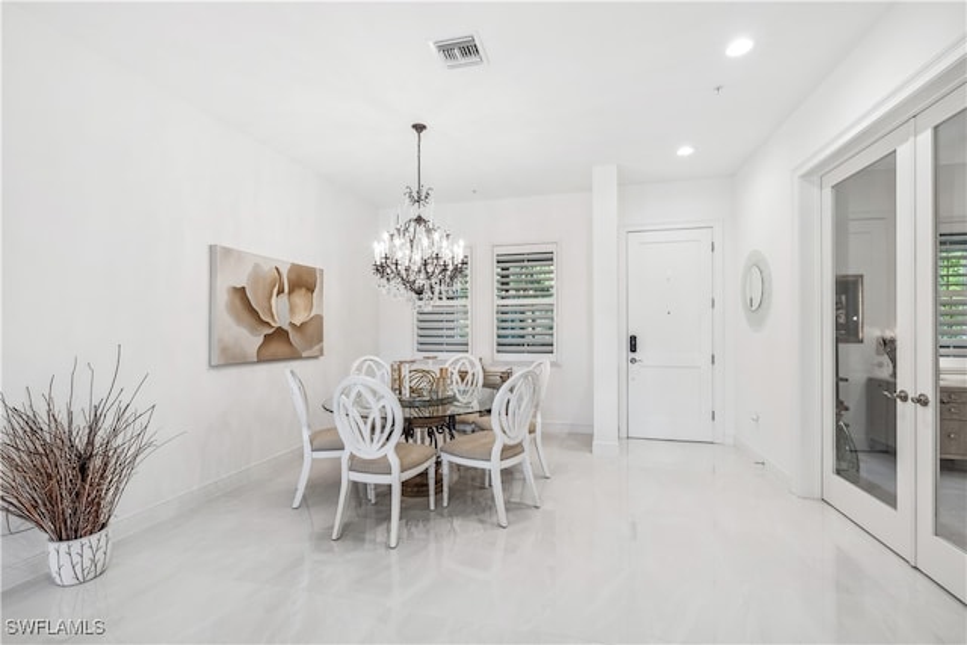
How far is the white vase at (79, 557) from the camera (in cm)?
226.0
